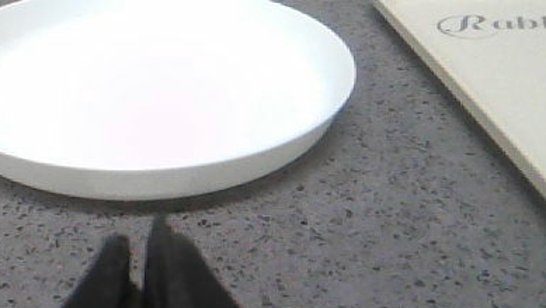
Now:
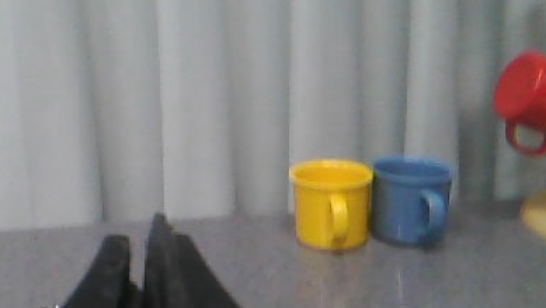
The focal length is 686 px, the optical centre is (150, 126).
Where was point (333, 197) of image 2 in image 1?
out of view
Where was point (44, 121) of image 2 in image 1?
out of view
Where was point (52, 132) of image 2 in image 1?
out of view
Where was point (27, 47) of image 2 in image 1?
out of view
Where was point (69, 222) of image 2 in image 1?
out of view
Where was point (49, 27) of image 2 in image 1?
out of view
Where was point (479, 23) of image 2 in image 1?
out of view
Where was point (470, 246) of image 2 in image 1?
out of view
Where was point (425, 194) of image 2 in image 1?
out of view
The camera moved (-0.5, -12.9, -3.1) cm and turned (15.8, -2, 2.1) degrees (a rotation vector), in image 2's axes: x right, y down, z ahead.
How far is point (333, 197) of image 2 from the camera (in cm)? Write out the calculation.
In image 1: out of view, so can't triangulate
Estimated depth: about 61.5 cm
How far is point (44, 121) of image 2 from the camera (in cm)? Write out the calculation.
In image 1: out of view, so can't triangulate
Estimated depth: about 70.1 cm
